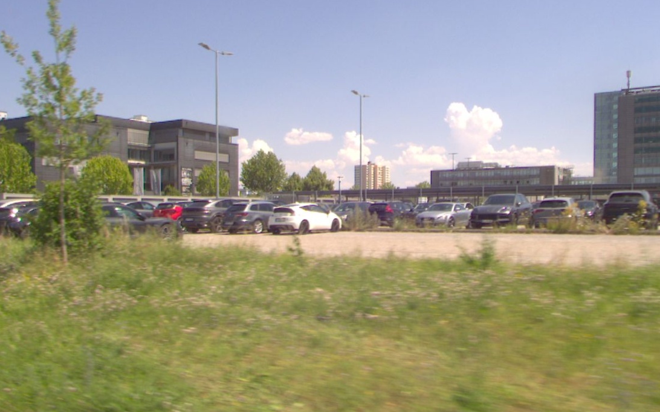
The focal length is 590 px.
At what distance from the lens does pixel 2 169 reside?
208 ft

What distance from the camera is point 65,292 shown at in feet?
29.3

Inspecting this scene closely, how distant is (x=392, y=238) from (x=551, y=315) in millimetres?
16076

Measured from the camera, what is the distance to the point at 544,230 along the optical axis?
24.4 meters

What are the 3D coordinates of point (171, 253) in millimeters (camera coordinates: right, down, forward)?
(-2707, 794, 10325)

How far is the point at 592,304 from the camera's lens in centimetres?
617

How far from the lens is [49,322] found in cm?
761

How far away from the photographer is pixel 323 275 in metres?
9.14

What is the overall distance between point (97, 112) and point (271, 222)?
15850 millimetres

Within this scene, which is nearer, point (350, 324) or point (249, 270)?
point (350, 324)

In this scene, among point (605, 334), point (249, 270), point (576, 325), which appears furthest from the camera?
point (249, 270)

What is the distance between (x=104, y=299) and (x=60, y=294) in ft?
3.50

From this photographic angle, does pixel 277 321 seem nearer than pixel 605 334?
No

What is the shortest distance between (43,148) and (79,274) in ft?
6.88

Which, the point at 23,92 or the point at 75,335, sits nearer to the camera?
the point at 75,335

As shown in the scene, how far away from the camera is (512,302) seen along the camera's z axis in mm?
7183

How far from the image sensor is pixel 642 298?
21.0 feet

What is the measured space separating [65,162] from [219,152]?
2530 cm

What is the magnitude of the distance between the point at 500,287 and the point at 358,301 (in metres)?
1.88

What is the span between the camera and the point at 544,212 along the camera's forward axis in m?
25.4

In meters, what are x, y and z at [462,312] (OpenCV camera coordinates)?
(1.53, 1.18, 6.75)

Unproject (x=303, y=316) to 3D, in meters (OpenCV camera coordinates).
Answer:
(-0.31, 1.29, 7.12)

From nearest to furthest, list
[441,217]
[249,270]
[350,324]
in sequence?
1. [350,324]
2. [249,270]
3. [441,217]
